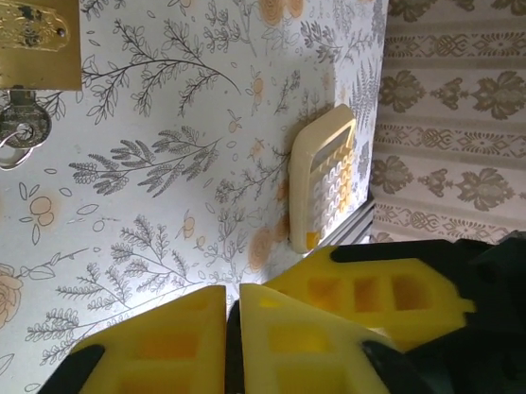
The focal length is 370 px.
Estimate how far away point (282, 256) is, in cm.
36.3
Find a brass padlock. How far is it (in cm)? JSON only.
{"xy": [3, 25], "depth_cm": 11.5}
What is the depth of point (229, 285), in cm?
28.8
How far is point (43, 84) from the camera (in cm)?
12.8
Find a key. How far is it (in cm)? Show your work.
Location: (22, 115)
Endpoints: (11, 147), (35, 99)
Size in the image = sqrt((35 - 11)^2 + (147 - 99)^2) = 54 px
Physical size: about 2.0 cm
Depth = focal length * physical size / size in the image = 370 * 2.0 / 54 = 13.7 cm
